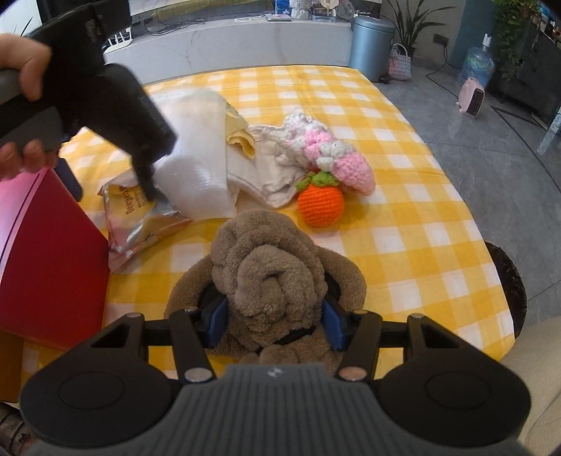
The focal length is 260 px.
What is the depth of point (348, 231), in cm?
23.2
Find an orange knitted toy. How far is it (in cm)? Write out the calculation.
Location: (320, 198)
Endpoints: (318, 172), (322, 226)
Size in pixels = sqrt((322 - 318)**2 + (226 - 172)**2) = 54 px
Actual size ~ 4.5 cm
Depth = focal length * actual size / size in pixels = 260 * 4.5 / 54 = 21.7 cm
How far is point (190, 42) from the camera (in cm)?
115.9
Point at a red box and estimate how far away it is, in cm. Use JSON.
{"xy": [53, 257], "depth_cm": 13.3}
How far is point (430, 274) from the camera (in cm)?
20.7
